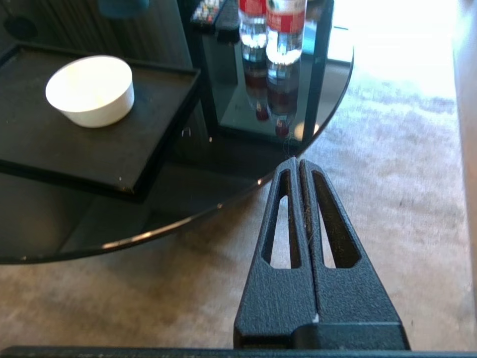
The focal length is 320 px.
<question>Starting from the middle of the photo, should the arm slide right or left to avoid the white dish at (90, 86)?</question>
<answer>right</answer>
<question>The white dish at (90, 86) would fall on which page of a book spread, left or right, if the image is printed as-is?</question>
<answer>left</answer>
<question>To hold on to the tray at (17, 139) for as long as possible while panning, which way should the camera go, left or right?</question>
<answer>left</answer>
